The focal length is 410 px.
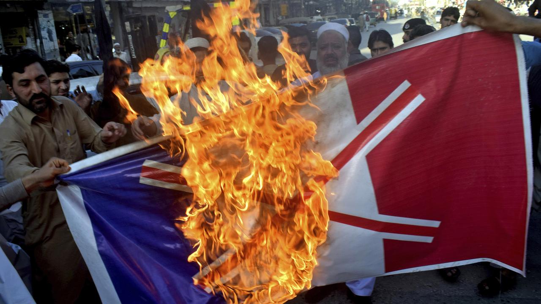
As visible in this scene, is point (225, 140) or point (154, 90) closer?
point (225, 140)

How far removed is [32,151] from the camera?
277 centimetres

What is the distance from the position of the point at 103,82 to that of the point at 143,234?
2.88 m

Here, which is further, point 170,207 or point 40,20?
point 40,20

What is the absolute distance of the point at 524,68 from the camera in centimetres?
243

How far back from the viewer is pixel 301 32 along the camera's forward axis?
579cm

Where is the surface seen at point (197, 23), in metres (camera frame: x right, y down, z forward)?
(-1.02, -1.80, 5.75)

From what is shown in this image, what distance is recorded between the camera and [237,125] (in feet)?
8.49

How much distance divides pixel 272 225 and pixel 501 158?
4.84 feet

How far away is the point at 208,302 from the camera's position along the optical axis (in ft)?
8.09

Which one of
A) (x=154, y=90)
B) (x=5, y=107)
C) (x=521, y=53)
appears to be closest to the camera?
(x=521, y=53)

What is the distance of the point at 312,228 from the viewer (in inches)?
102

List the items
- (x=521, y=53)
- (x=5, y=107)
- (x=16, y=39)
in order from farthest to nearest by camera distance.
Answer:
(x=16, y=39) → (x=5, y=107) → (x=521, y=53)

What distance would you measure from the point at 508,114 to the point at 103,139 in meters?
2.75

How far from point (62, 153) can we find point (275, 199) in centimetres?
158

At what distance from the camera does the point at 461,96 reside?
252 cm

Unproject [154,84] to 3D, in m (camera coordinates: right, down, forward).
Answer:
(-0.96, -0.56, 3.38)

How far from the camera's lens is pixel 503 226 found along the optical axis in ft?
8.54

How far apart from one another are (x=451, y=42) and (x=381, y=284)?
2.23 metres

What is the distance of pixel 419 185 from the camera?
256 cm

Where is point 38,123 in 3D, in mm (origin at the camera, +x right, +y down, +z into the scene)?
(-1610, -201, 2844)

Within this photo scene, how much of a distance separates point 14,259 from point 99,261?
2.80 ft

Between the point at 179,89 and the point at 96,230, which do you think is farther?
the point at 179,89
